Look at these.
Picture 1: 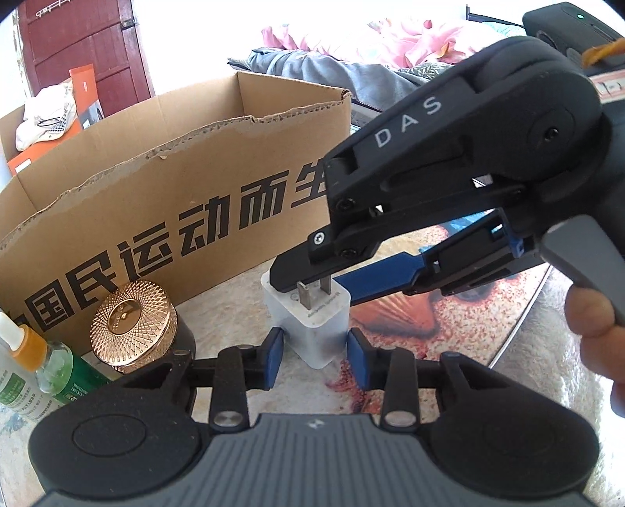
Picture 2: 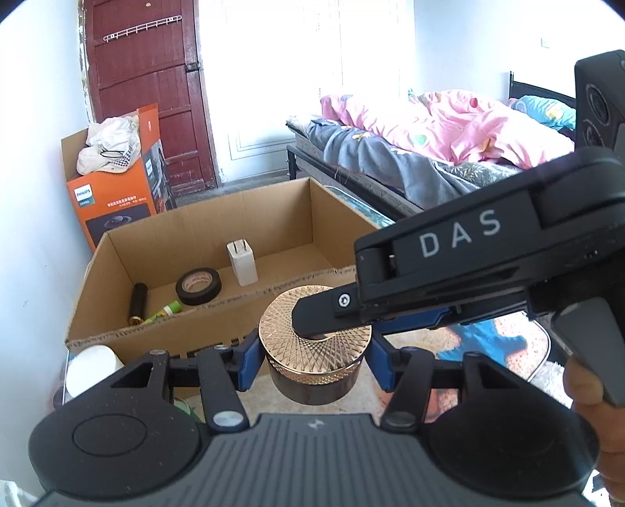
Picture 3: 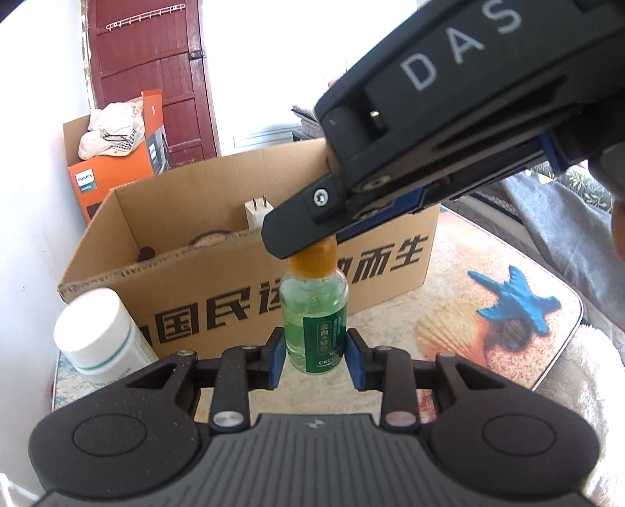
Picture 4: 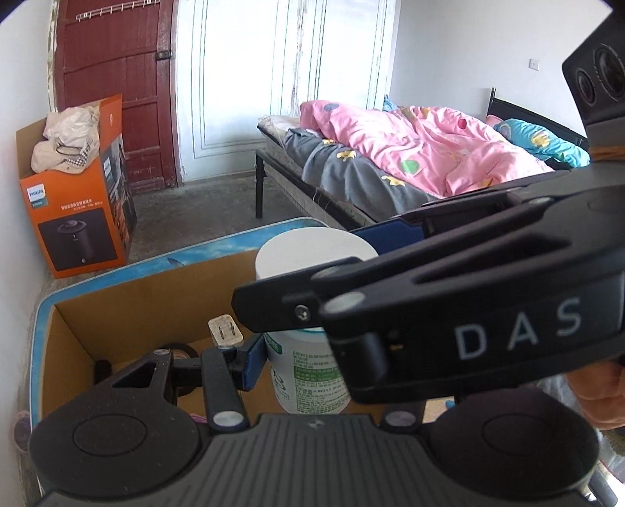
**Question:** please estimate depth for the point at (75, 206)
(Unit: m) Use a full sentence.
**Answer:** The estimated depth of the point at (75, 206) from the camera is 0.864 metres.

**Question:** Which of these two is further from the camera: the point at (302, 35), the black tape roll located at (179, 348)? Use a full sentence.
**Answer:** Of the point at (302, 35) and the black tape roll located at (179, 348), the one with the larger depth is the point at (302, 35).

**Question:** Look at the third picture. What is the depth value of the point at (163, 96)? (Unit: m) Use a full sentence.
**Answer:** The point at (163, 96) lies at roughly 1.491 metres from the camera.

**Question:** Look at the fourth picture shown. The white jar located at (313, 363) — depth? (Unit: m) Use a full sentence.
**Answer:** As far as I can tell, the white jar located at (313, 363) is 0.116 metres from the camera.

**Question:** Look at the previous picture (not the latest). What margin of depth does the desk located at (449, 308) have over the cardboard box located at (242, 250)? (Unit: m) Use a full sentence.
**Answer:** How much farther the desk located at (449, 308) is than the cardboard box located at (242, 250) from the camera: 0.083 metres.

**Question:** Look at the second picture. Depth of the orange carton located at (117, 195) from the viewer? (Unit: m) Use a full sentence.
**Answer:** The camera sees the orange carton located at (117, 195) at a depth of 1.057 metres.

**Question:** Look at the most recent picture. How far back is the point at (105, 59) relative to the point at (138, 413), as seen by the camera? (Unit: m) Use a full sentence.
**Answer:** The distance from the camera to the point at (105, 59) exceeds that to the point at (138, 413) by 0.995 metres.

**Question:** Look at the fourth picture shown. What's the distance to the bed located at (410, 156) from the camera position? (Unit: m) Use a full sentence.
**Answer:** In camera coordinates, the bed located at (410, 156) has a depth of 0.729 metres.

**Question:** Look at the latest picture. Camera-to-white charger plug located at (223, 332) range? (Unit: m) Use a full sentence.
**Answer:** Relative to the camera, the white charger plug located at (223, 332) sits at a depth of 0.286 metres.

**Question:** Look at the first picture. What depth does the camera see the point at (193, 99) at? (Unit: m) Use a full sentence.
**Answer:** As far as I can tell, the point at (193, 99) is 0.276 metres from the camera.

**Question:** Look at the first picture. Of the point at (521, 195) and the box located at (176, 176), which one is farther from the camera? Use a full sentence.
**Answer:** Between the box located at (176, 176) and the point at (521, 195), the greater distance from the camera belongs to the box located at (176, 176).

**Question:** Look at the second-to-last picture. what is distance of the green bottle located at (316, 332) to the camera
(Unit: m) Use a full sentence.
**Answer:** Looking through the camera, the green bottle located at (316, 332) is about 0.119 metres away.

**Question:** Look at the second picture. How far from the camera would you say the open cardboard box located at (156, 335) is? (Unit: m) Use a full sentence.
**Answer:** Measured from the camera, the open cardboard box located at (156, 335) is 0.193 metres away.

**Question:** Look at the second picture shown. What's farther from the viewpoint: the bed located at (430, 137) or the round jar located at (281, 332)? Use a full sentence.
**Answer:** Of the two, the bed located at (430, 137) and the round jar located at (281, 332), the farther is the bed.

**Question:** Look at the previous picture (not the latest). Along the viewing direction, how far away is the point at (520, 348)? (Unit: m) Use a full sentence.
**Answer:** The photo places the point at (520, 348) at a depth of 0.210 metres.

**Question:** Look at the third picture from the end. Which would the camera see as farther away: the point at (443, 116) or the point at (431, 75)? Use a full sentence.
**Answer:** Between the point at (443, 116) and the point at (431, 75), the greater distance from the camera belongs to the point at (431, 75).

